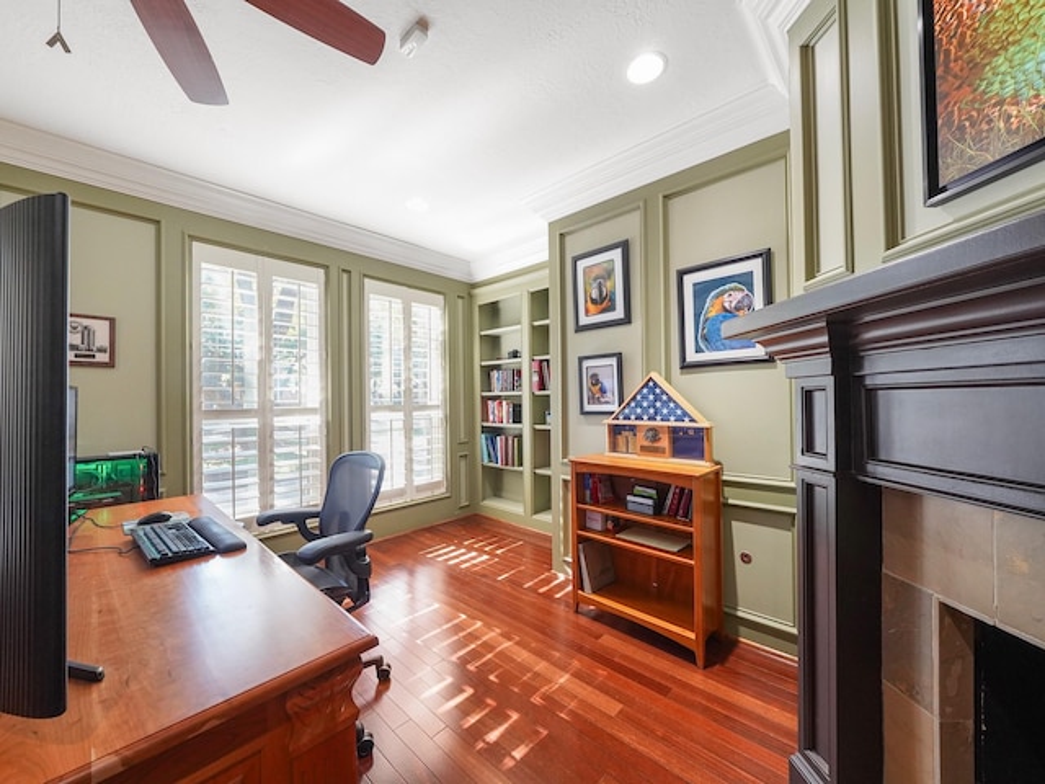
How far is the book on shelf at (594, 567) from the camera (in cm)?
245.9
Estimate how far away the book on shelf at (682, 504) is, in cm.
213.3
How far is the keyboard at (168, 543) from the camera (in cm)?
148.4
